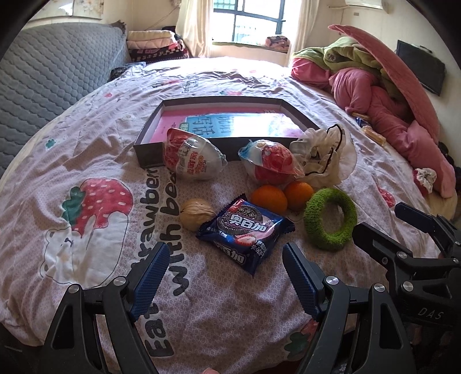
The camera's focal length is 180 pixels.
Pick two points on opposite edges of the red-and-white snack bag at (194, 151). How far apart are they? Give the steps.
Real size: about 4.8 cm
Edge pixels: (186, 178), (200, 136)
Size in the image = sqrt((200 - 186)^2 + (178 - 136)^2) = 44 px
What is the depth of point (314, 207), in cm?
15.7
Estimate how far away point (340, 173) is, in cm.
19.2
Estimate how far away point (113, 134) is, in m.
0.284
